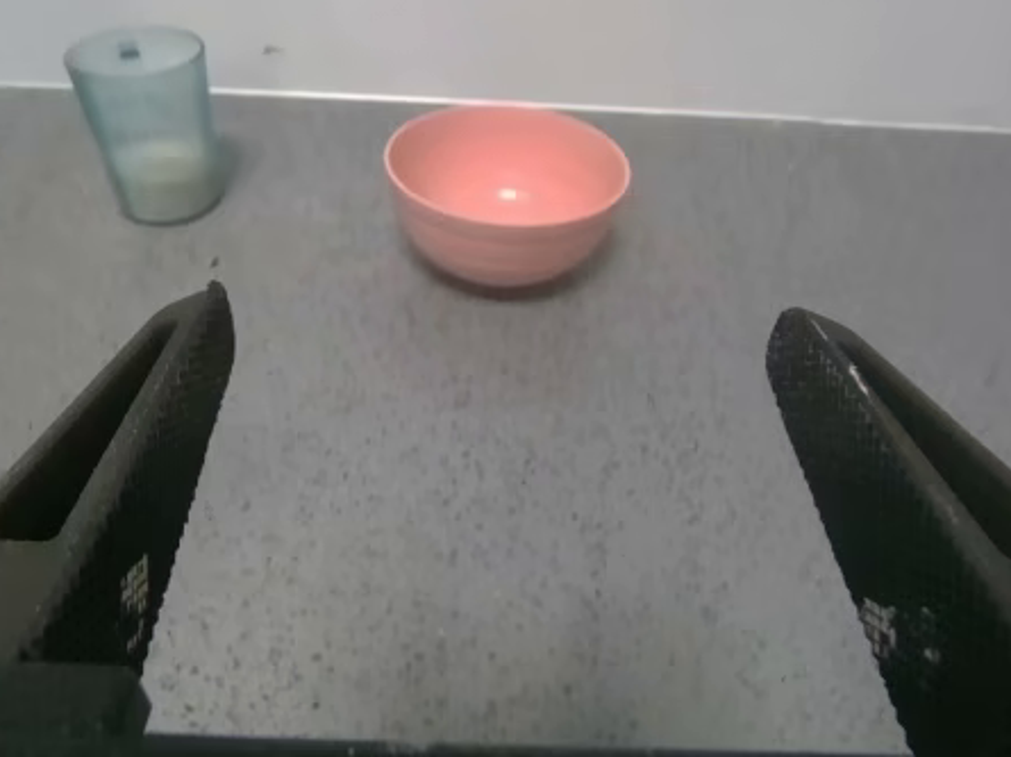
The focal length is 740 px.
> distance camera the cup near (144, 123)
about 45.3 cm
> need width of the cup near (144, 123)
about 7.3 cm
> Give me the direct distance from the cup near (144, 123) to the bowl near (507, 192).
about 23.9 cm
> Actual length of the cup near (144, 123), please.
about 13.2 cm
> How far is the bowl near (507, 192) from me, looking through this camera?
about 51.4 cm
